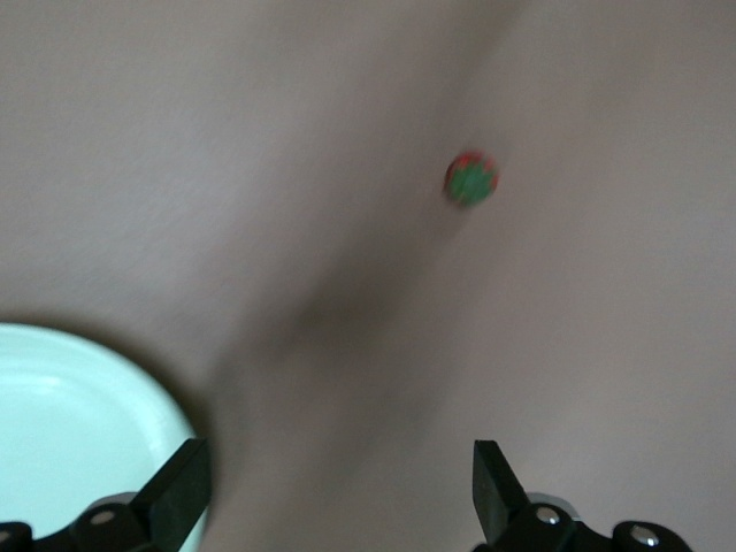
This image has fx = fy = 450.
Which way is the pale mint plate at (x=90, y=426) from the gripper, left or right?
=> Left.
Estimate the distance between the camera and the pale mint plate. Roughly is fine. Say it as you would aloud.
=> Two hundred forty-four millimetres.
